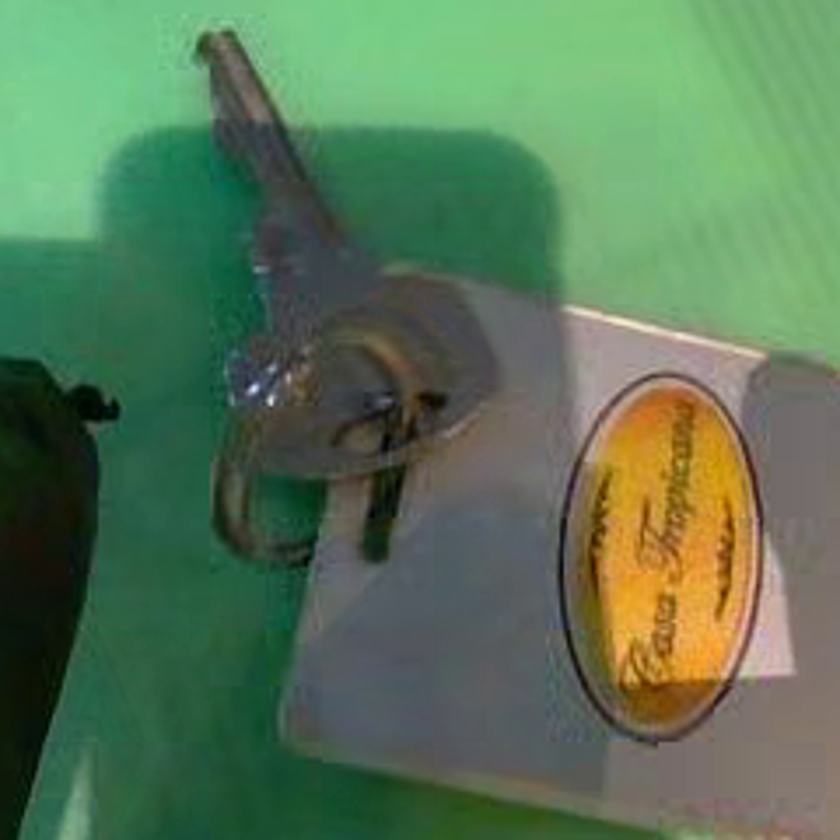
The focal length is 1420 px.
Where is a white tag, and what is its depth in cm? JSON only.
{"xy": [712, 600], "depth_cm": 12.5}
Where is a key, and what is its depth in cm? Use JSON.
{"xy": [299, 264], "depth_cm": 13.4}
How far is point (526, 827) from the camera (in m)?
0.12
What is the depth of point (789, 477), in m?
0.13
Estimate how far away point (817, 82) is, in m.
0.15
